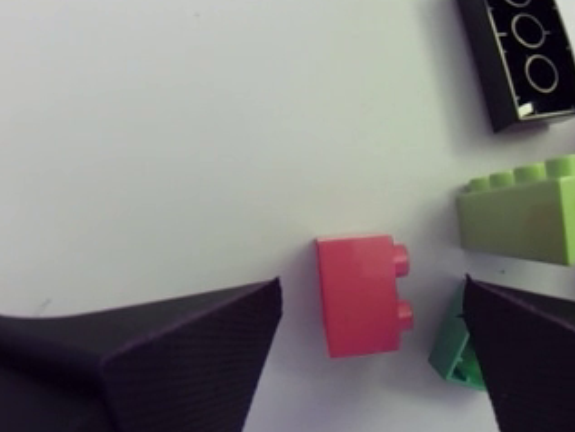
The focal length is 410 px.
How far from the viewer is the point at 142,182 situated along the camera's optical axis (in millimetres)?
138

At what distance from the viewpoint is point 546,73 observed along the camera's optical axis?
0.366 ft

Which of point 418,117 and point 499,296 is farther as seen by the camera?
point 418,117

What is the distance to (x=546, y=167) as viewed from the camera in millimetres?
78

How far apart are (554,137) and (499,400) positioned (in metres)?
0.100

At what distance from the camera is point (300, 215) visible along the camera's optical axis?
0.441 ft

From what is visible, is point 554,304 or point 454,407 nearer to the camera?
point 554,304

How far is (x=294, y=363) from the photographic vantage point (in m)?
0.134

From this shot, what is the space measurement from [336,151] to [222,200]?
0.135 ft

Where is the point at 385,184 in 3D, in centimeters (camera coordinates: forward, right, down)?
(13.3, 3.2, -1.0)

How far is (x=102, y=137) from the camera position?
0.139 metres

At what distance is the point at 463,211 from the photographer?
12.6 cm

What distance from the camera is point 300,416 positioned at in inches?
5.29

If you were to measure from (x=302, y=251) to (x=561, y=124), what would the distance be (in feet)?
0.358

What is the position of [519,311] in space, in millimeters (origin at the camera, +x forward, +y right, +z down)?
(81, 51, 23)

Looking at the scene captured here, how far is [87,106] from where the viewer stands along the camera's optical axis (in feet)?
0.457

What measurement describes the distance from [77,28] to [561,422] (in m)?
0.198

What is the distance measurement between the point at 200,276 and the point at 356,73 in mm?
87

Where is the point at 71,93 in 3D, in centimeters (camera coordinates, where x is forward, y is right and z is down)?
(14.0, -8.6, -4.4)

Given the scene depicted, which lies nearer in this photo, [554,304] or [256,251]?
[554,304]

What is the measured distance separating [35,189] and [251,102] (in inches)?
3.65
